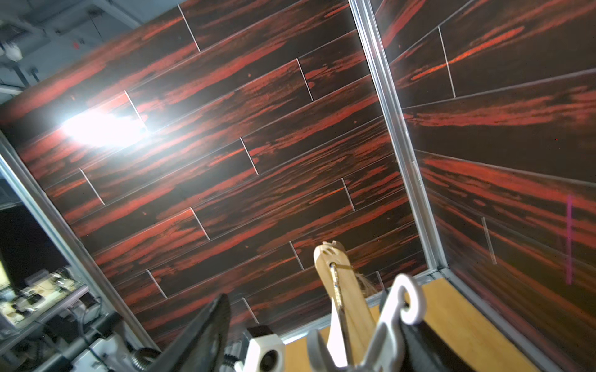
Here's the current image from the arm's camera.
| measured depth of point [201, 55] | 564 millimetres. |
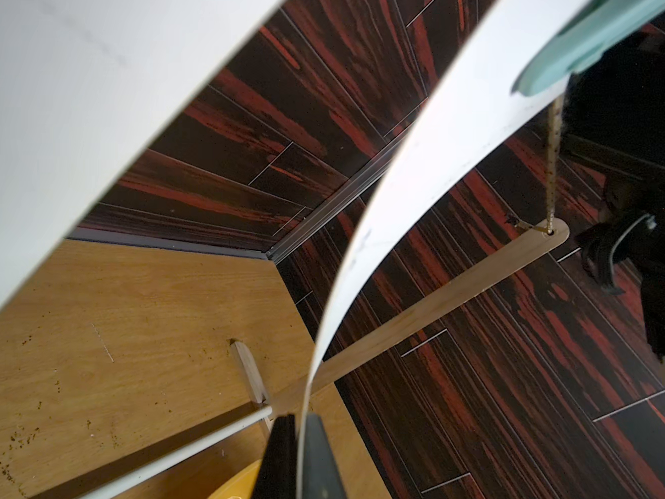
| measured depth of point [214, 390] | 471 millimetres. |
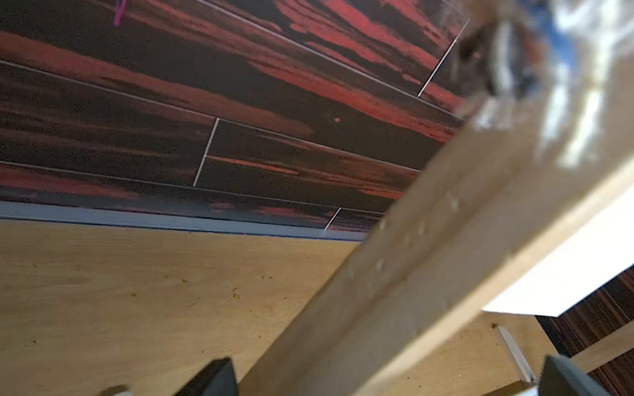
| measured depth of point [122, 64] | 333 millimetres. |
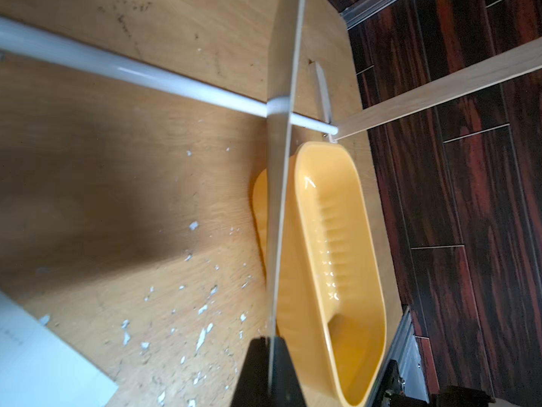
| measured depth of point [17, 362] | 114 millimetres. |
